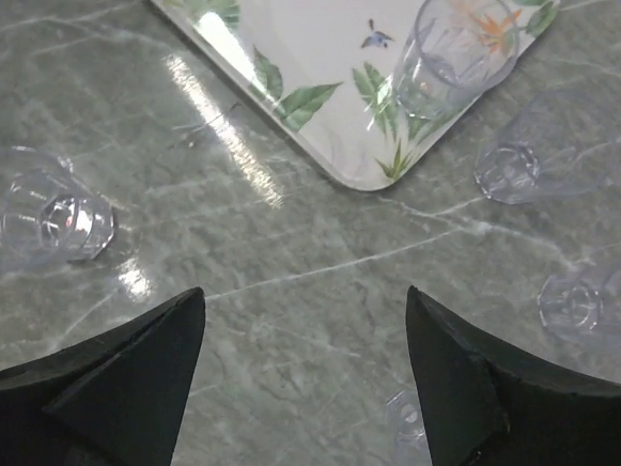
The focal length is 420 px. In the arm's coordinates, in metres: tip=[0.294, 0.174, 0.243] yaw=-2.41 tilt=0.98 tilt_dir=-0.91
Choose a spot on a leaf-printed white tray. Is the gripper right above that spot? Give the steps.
Leaf-printed white tray: pixel (315, 56)
Where the gripper would land: (290, 293)
Error right in the picture ≈ 0.023 m
Error up in the picture ≈ 0.221 m
Picture right, in the arm's axes = (cos(yaw), sin(yaw)) = (cos(-2.41), sin(-2.41)) = (-0.744, -0.668)
Picture up, in the arm's axes = (-sin(yaw), cos(yaw)) = (0.668, -0.744)
Move = error right × picture right + error up × picture up = 0.023 × (-0.744, -0.668) + 0.221 × (0.668, -0.744) = (0.131, -0.180) m
Target = tip + move = (0.294, 0.174) + (0.131, -0.180) = (0.425, -0.006) m
Length of the move = √(0.131² + (-0.180)²) = 0.223 m
Lined up (within 0.02 m)? 0.223 ≥ 0.02, so no
